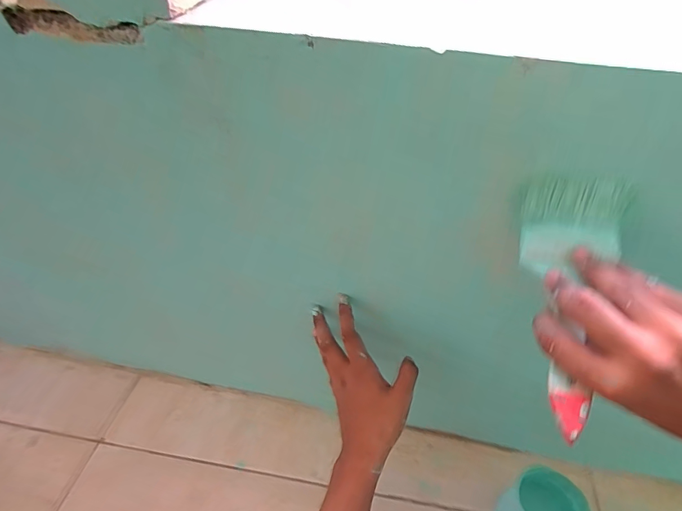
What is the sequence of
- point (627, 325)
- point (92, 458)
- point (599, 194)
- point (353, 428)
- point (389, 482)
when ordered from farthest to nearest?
1. point (92, 458)
2. point (389, 482)
3. point (353, 428)
4. point (599, 194)
5. point (627, 325)

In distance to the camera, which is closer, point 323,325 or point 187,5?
point 187,5

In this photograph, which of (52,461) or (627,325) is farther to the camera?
(52,461)

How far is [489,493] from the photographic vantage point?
0.617 metres

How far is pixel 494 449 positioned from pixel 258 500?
0.378m

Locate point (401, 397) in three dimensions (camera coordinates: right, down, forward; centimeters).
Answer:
(6.5, 14.8, 42.5)

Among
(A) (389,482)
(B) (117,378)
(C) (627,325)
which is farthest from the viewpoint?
(B) (117,378)

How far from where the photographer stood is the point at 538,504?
500 millimetres

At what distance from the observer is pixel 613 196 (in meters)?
0.294

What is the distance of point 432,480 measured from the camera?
62.3 centimetres

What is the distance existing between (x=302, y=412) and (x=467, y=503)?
0.293 meters

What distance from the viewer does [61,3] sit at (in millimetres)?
315

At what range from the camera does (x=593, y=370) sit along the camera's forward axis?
0.763ft

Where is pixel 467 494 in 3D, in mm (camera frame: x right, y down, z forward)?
(195, 367, 617)

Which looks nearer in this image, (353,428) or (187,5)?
(187,5)

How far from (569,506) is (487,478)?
14.0 centimetres

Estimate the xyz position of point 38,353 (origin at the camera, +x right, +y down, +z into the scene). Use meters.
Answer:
(-0.550, 0.181, 0.791)

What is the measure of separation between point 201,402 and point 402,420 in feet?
1.437

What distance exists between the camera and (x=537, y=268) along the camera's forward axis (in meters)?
0.299

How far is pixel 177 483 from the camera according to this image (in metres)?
0.656

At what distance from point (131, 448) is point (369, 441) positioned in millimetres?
485

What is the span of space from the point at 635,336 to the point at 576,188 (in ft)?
0.424

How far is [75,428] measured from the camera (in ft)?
2.343
